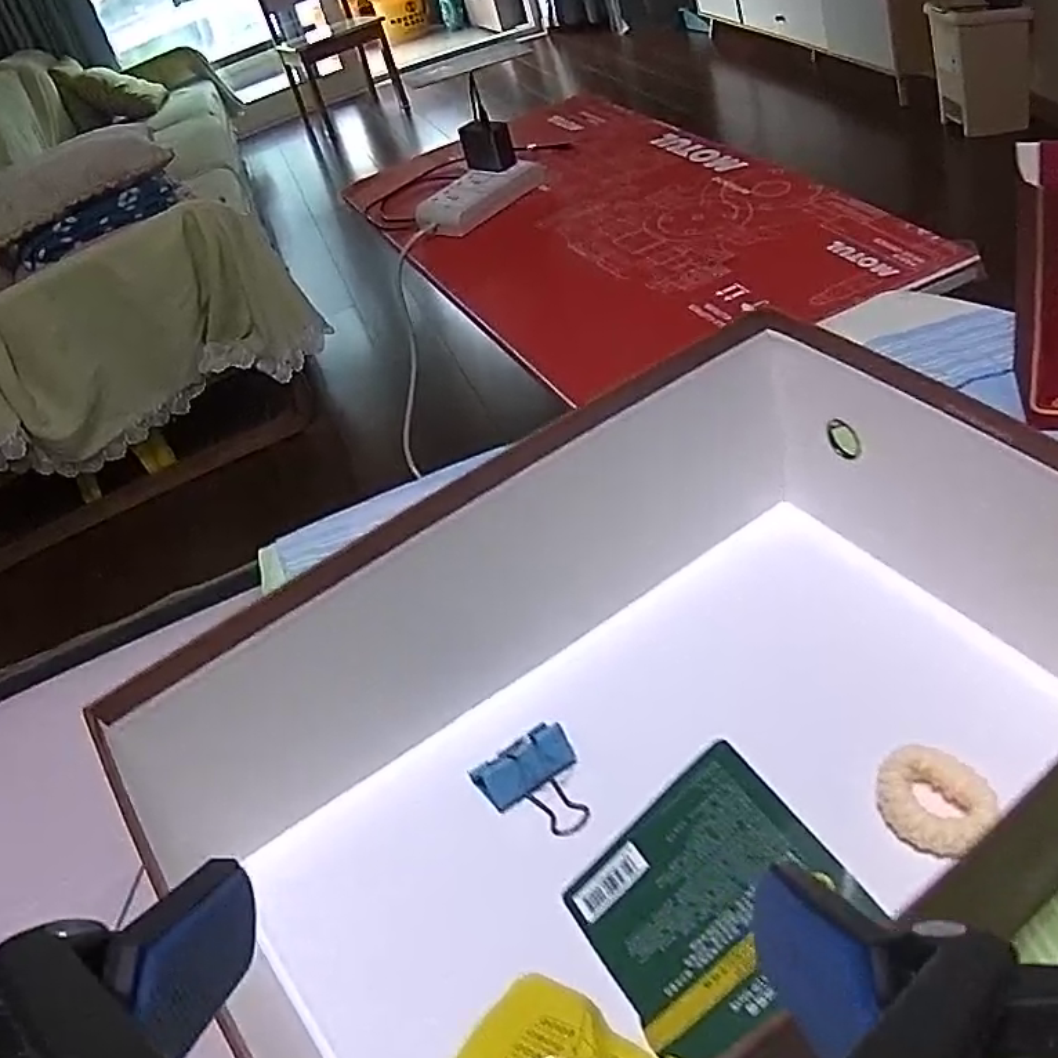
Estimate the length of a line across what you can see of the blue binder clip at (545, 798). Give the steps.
Physical span: about 4.4 cm
Endpoints: (510, 745), (570, 834)
Span in the image = sqrt((570 - 510)^2 + (834 - 745)^2) = 107 px
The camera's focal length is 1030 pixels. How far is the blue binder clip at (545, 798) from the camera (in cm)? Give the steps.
Distance from the camera = focal length * physical span / span in the image = 1030 * 4.4 / 107 = 42.4 cm
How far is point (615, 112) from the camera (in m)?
1.289
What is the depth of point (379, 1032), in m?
0.369
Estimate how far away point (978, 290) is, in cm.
77.8
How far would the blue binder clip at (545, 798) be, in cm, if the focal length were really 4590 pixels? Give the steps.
Distance from the camera = focal length * physical span / span in the image = 4590 * 4.4 / 107 = 188.7 cm
